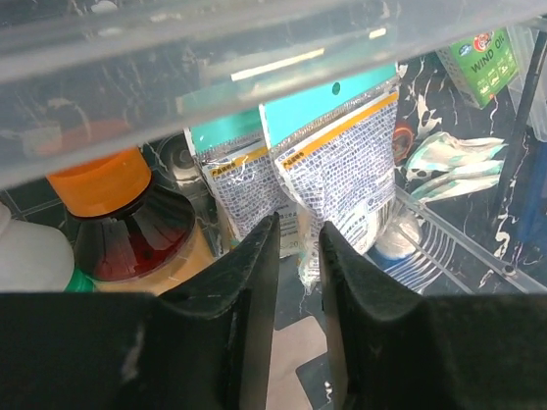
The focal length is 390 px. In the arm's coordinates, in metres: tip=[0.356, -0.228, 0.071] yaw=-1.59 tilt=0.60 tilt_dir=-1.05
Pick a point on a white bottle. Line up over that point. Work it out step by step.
White bottle: pixel (33, 253)
Going straight down, the gripper lands at: (279, 204)
Error right in the image: about -0.086 m
Error up in the image: about 0.009 m, ignoring height (the point only appears below the landing spot because of the viewpoint)
Image right, in the arm's axes = (cos(yaw), sin(yaw)) = (cos(-1.59), sin(-1.59)) = (-0.019, -1.000)
Image up, in the arm's axes = (-sin(yaw), cos(yaw)) = (1.000, -0.019)
Move = error right * image right + error up * image up = -0.086 * (-0.019, -1.000) + 0.009 * (1.000, -0.019) = (0.011, 0.086) m
Target = tip + move = (0.356, -0.228) + (0.011, 0.086) = (0.367, -0.142) m
Distance to move = sqrt(0.011^2 + 0.086^2) = 0.087 m
Already lined up (within 0.02 m)? 0.087 >= 0.02, so no
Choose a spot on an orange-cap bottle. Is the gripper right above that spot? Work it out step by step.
Orange-cap bottle: pixel (140, 242)
Going straight down, the gripper lands at: (279, 204)
Error right in the image: about -0.055 m
Error up in the image: about 0.008 m, ignoring height (the point only appears below the landing spot because of the viewpoint)
Image right, in the arm's axes = (cos(yaw), sin(yaw)) = (cos(-1.59), sin(-1.59)) = (-0.019, -1.000)
Image up, in the arm's axes = (-sin(yaw), cos(yaw)) = (1.000, -0.019)
Move = error right * image right + error up * image up = -0.055 * (-0.019, -1.000) + 0.008 * (1.000, -0.019) = (0.009, 0.055) m
Target = tip + move = (0.356, -0.228) + (0.009, 0.055) = (0.365, -0.173) m
Distance to move = sqrt(0.009^2 + 0.055^2) = 0.056 m
Lined up (within 0.02 m)? 0.056 >= 0.02, so no
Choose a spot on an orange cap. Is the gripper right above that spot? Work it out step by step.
Orange cap: pixel (95, 188)
Going straight down, the gripper lands at: (279, 204)
Error right in the image: about -0.063 m
Error up in the image: about 0.031 m
Image right, in the arm's axes = (cos(yaw), sin(yaw)) = (cos(-1.59), sin(-1.59)) = (-0.019, -1.000)
Image up, in the arm's axes = (-sin(yaw), cos(yaw)) = (1.000, -0.019)
Move = error right * image right + error up * image up = -0.063 * (-0.019, -1.000) + 0.031 * (1.000, -0.019) = (0.032, 0.062) m
Target = tip + move = (0.356, -0.228) + (0.032, 0.062) = (0.388, -0.166) m
Distance to move = sqrt(0.032^2 + 0.062^2) = 0.070 m
Lined up (within 0.02 m)? 0.070 >= 0.02, so no
